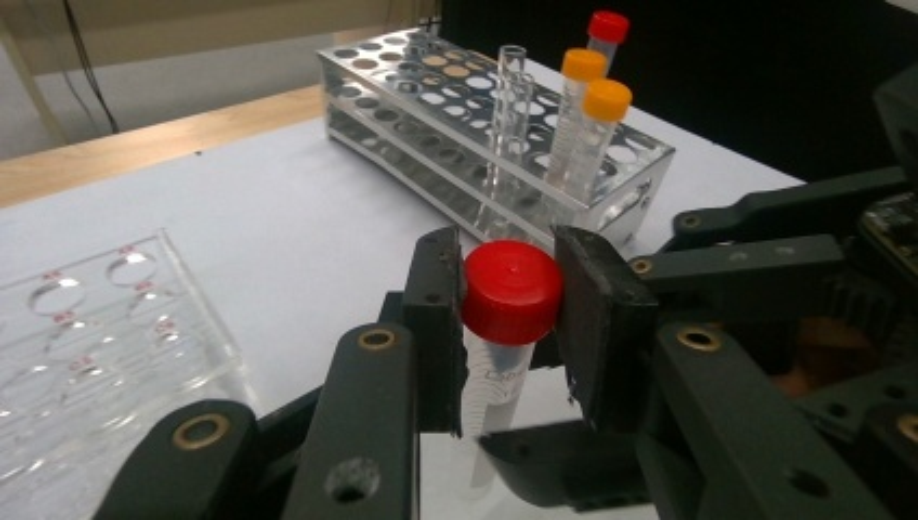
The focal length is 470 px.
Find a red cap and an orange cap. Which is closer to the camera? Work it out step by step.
Red cap: at (512, 302), depth ≈ 8.7 cm
Orange cap: at (607, 98), depth ≈ 20.7 cm
Comparison: 8.7 < 20.7
Closer to the camera: red cap
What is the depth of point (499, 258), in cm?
9.5
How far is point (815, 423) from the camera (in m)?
0.085
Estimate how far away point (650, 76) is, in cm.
102.3
